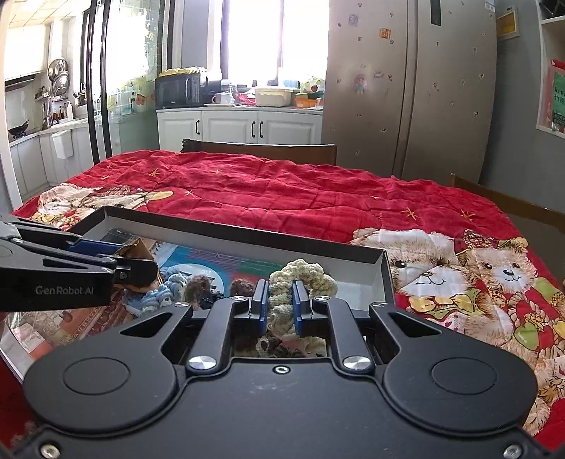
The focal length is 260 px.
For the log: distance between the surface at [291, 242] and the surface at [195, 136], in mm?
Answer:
1869
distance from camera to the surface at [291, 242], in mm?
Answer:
235
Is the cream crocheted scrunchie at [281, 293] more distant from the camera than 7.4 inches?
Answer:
No.
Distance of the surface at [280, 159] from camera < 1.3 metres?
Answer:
Yes.
